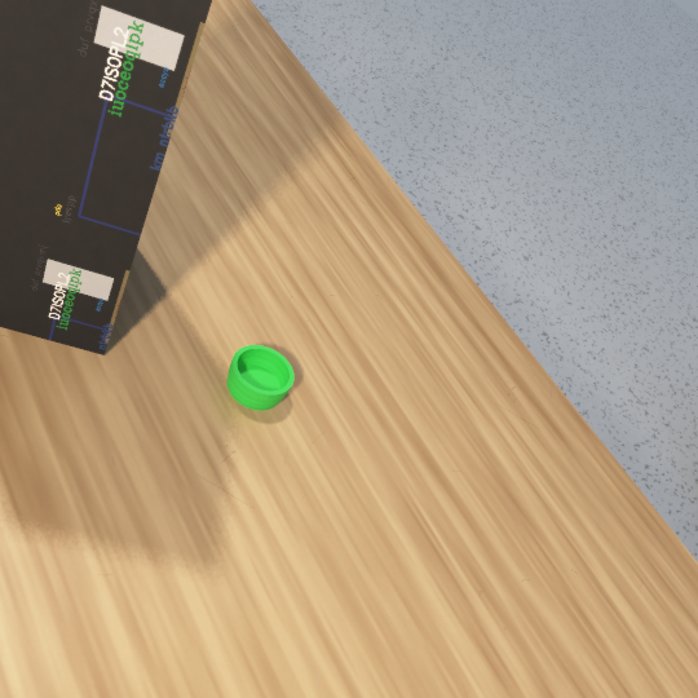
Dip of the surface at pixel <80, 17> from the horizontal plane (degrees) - 90°
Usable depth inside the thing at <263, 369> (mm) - 11 millimeters
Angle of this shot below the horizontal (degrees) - 40°
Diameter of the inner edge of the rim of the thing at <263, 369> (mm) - 27 millimeters
